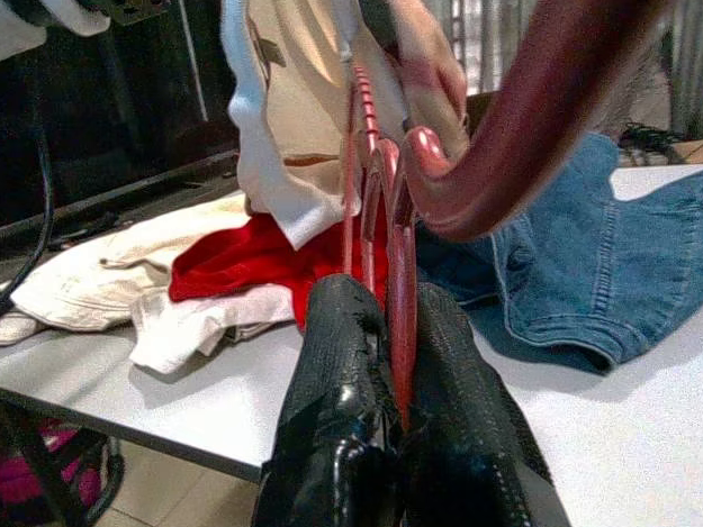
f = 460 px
[INFO] shallower of pixel column 512, row 153 and pixel column 29, row 351: Pixel column 512, row 153.
[INFO] closest to lens, pixel column 622, row 515 or pixel column 690, row 217: Pixel column 622, row 515.
[INFO] line length pixel column 690, row 217 to pixel column 354, row 284: 0.387 m.
